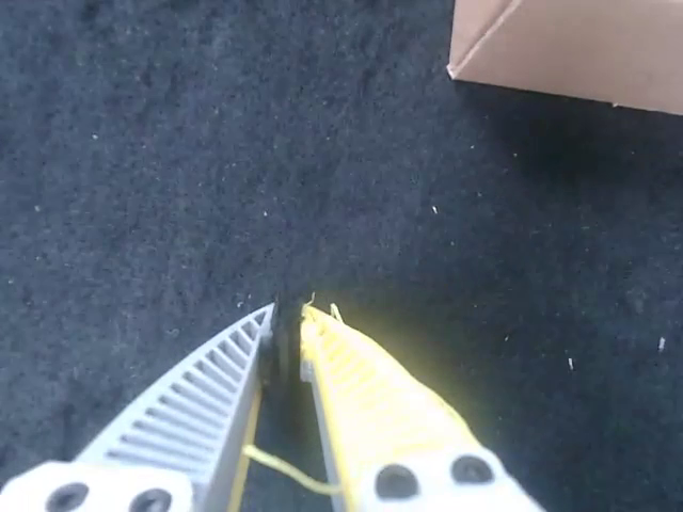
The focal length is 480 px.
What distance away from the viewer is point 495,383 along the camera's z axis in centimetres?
13.4

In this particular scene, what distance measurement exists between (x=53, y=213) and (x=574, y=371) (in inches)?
5.86

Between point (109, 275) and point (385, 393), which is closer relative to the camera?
point (385, 393)

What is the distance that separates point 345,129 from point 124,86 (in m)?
0.063

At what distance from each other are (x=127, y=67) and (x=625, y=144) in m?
0.146

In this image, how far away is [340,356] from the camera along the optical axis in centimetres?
10.3

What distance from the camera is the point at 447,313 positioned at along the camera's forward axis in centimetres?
13.4

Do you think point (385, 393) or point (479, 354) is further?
point (479, 354)

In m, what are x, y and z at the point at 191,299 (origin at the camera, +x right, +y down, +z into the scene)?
(-0.037, 0.013, 0.130)

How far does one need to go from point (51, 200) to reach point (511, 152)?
0.128 meters

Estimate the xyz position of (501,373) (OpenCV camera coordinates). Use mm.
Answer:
(47, 34, 134)

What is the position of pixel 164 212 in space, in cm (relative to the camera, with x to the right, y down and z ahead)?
(-4.4, -1.0, 13.0)

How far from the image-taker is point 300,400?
0.130m

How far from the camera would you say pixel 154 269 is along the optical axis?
0.425ft

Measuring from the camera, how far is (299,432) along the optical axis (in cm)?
13.4

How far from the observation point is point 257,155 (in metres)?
0.133

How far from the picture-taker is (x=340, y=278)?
0.434 feet

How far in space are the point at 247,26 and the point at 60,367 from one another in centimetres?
10.6

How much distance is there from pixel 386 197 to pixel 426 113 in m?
0.027

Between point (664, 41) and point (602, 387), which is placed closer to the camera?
point (664, 41)

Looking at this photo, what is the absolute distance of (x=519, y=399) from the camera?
0.439ft
